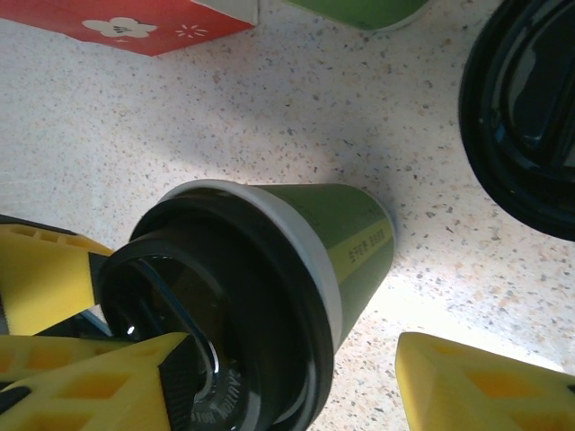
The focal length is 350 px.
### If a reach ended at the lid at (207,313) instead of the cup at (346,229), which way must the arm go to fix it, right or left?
Right

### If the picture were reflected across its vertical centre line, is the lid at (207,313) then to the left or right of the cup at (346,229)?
Right

